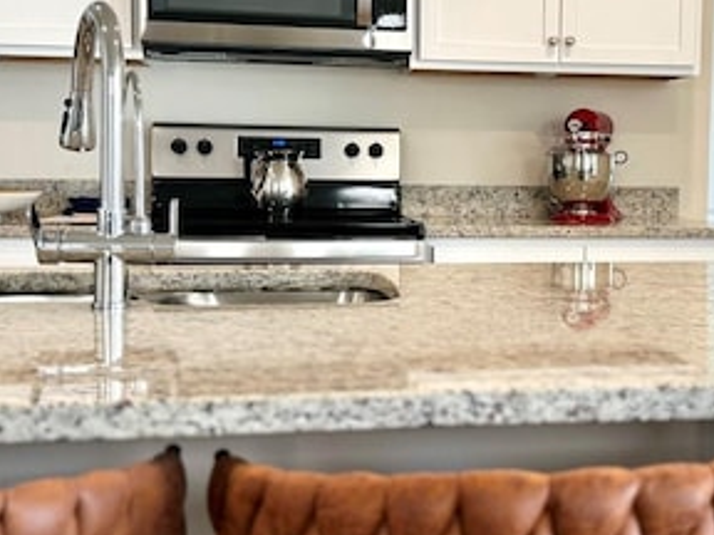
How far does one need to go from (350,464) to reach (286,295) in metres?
0.66

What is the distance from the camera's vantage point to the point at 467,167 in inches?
137

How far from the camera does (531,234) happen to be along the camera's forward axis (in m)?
2.97

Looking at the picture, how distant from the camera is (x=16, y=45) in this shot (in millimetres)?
3081

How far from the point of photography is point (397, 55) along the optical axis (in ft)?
10.3

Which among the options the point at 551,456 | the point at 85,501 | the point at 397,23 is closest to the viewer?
the point at 85,501

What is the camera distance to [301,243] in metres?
2.88

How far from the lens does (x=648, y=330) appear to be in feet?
3.78

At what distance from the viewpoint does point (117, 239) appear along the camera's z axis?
4.46 ft

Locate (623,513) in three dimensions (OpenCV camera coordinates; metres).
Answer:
(0.19, 0.17, 0.74)

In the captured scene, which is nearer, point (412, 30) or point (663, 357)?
point (663, 357)

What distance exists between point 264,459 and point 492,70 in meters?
2.25

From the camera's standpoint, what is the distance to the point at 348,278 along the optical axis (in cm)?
174

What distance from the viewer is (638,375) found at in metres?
0.91

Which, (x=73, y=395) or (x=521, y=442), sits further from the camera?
(x=521, y=442)

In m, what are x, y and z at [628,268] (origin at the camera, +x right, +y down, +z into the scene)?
(0.48, 0.00, 1.83)

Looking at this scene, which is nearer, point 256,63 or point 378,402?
point 378,402

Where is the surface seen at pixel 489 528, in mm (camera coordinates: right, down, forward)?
(92, 179, 734)

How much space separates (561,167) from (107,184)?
2.17m

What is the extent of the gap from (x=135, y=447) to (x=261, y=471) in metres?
0.34

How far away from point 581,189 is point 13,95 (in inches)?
69.6

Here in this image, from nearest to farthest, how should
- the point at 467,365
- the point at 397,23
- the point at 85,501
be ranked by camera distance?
the point at 85,501, the point at 467,365, the point at 397,23

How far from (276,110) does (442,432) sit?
2.40 m
